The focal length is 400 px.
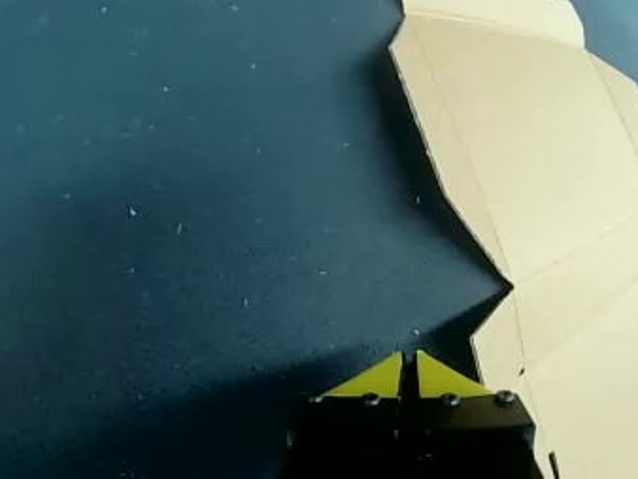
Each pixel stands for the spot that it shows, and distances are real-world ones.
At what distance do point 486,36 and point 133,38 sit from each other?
18.4 centimetres

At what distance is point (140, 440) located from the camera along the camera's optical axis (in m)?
0.10

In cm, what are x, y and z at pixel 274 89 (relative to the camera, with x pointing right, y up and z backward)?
(-1.8, 5.5, -14.0)

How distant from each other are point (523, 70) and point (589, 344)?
0.535ft

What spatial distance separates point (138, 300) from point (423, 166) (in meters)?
0.12

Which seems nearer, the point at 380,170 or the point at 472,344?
the point at 472,344

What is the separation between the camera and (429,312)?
0.462 feet

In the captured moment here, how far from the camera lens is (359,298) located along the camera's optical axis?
0.13m

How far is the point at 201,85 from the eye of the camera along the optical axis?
0.13 metres

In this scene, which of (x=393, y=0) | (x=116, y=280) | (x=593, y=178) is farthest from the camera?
(x=593, y=178)

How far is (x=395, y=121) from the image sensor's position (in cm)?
15.5

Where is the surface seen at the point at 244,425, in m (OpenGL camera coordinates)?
(-0.025, -0.057, -0.112)

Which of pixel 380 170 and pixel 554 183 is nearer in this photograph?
pixel 380 170

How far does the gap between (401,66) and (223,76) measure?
6.7 cm

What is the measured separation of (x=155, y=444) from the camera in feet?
0.33

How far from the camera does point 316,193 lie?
0.448ft

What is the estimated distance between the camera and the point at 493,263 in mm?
149

